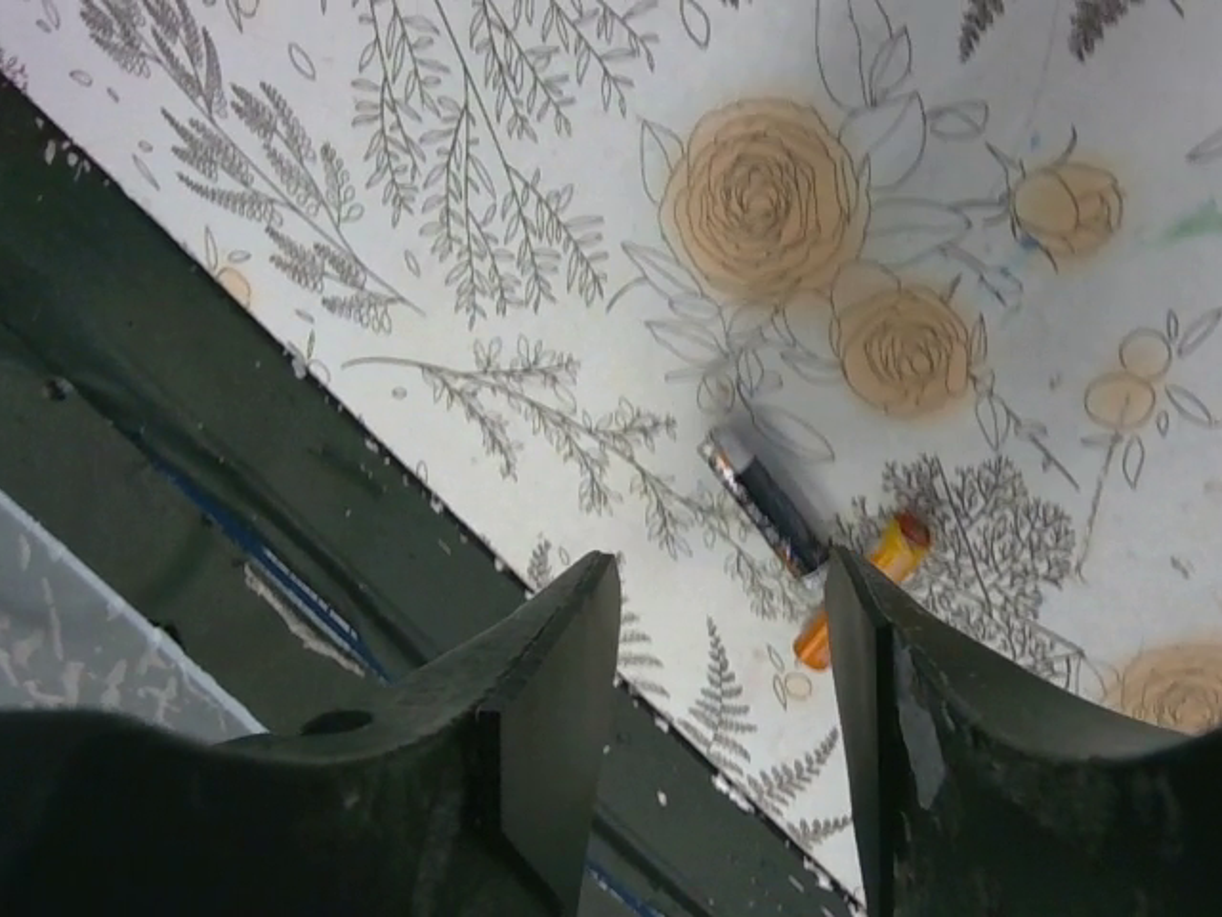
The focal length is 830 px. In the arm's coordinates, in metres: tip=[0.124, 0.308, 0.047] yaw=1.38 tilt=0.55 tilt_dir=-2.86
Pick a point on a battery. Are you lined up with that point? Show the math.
Battery: pixel (749, 482)
Going straight down, the gripper lands at: (767, 489)
Error right in the picture ~ -0.004 m
Error up in the picture ~ 0.001 m
Picture right, in the arm's axes = (cos(yaw), sin(yaw)) = (cos(1.38), sin(1.38)) = (0.190, 0.982)
Picture up, in the arm's axes = (-sin(yaw), cos(yaw)) = (-0.982, 0.190)
Move = error right * picture right + error up * picture up = -0.004 * (0.190, 0.982) + 0.001 * (-0.982, 0.190) = (-0.002, -0.004) m
Target = tip + move = (0.124, 0.308) + (-0.002, -0.004) = (0.122, 0.304) m
Length of the move = sqrt((-0.002)**2 + (-0.004)**2) = 0.004 m
Lined up (within 0.02 m)? 0.004 < 0.02, so yes
